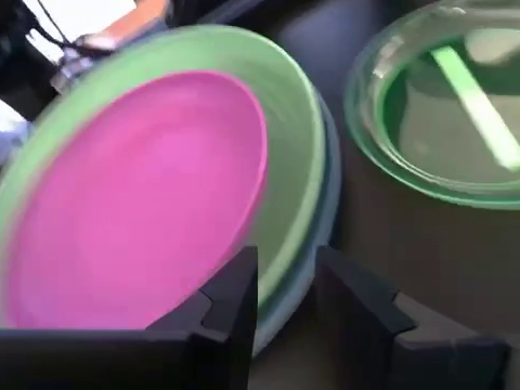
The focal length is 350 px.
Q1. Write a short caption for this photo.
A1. Colorful stacked dishes near a gripper

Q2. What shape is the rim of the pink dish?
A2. The pink dish has a rounded rim that looks oval from this angle.

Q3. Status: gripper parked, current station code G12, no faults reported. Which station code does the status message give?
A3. G12

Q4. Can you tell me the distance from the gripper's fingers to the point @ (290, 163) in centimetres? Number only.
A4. 9.7

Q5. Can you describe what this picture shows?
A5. A pink dish sits on a stack of green and bluish dishes on a dark surface, with a clear greenish container to the right and black gripper fingers at the bottom.

